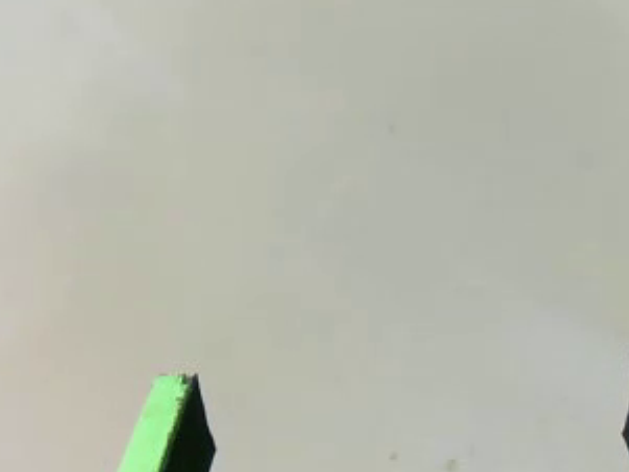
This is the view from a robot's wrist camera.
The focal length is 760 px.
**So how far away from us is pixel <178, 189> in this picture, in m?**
Around 0.458 m.

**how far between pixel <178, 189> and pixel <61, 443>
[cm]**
Around 16.6 cm.

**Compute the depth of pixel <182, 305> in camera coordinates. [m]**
Around 0.410 m.

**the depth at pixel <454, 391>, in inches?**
Around 13.2 in.

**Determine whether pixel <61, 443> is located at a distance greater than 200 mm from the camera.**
Yes.

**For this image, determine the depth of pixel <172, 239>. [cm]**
Around 43.9 cm.

